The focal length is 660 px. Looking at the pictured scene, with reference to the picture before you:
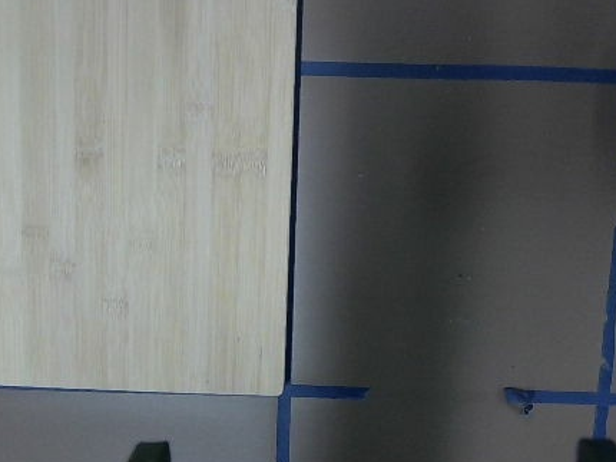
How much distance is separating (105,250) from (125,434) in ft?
0.475

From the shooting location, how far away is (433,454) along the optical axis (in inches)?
19.99

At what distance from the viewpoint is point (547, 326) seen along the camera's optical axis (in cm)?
48.7

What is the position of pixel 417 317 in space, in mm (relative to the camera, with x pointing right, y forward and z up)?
(81, 489, -64)

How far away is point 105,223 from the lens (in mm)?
472

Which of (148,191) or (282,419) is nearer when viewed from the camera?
(148,191)

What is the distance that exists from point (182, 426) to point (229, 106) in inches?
9.56

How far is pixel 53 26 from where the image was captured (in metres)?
0.450

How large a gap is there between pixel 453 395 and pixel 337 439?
0.308 ft

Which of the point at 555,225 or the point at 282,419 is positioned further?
the point at 282,419

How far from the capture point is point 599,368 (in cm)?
49.2

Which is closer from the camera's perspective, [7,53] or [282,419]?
[7,53]

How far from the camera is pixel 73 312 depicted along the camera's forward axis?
48.4 centimetres

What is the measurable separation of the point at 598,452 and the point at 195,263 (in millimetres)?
368

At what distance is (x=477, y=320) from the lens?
1.602 ft

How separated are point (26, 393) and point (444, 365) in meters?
0.315

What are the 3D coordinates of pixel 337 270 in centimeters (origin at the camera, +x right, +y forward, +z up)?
(2.1, 48.5, -2.9)

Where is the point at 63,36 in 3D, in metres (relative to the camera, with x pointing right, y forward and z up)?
(-0.166, 0.451, 0.132)

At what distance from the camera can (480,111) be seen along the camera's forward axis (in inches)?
18.18

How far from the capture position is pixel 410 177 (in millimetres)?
471

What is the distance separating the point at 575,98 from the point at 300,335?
0.846 feet
